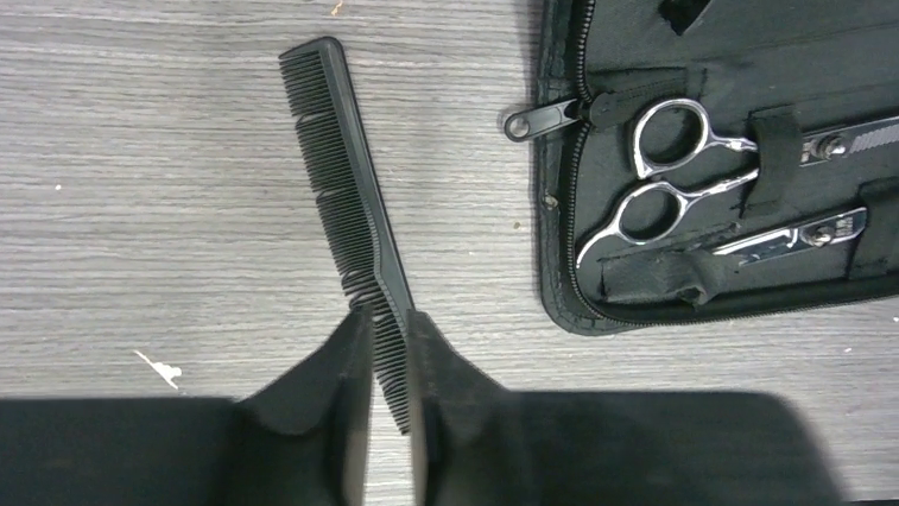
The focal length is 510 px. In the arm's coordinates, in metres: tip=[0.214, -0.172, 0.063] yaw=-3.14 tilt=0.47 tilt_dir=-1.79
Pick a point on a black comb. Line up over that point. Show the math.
Black comb: pixel (314, 67)
Where the gripper would land: (372, 253)
Error right in the image ≈ -0.018 m
Error up in the image ≈ 0.066 m
Image right, in the arm's axes = (cos(yaw), sin(yaw)) = (cos(-3.14), sin(-3.14)) = (-1.000, -0.002)
Image up, in the arm's axes = (-sin(yaw), cos(yaw)) = (0.002, -1.000)
Move = error right * image right + error up * image up = -0.018 * (-1.000, -0.002) + 0.066 * (0.002, -1.000) = (0.018, -0.066) m
New position = tip + move = (0.214, -0.172) + (0.018, -0.066) = (0.232, -0.238) m
Length of the move = sqrt(0.018^2 + (-0.066)^2) = 0.068 m
Lined up to begin with (within 0.02 m)? 0.068 >= 0.02, so no
